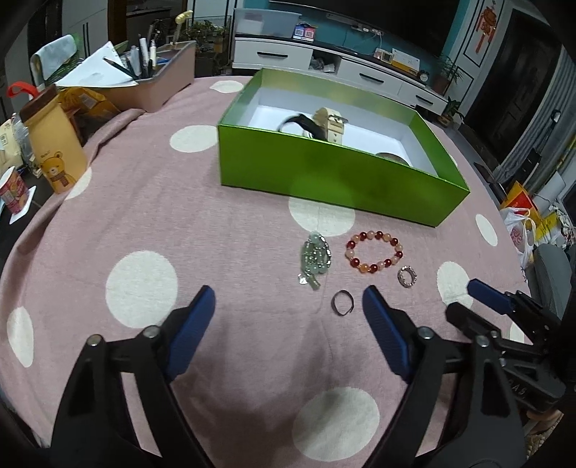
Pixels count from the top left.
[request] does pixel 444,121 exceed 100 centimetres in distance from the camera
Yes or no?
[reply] Yes
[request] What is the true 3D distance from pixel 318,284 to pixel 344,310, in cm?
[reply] The distance is about 3.1 centimetres.
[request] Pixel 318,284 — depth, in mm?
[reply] The depth is 180 millimetres.
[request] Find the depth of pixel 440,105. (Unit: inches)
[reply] Somewhere near 62.0 inches.
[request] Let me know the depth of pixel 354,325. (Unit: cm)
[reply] The depth is 16.5 centimetres.
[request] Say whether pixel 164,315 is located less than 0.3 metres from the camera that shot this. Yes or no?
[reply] Yes
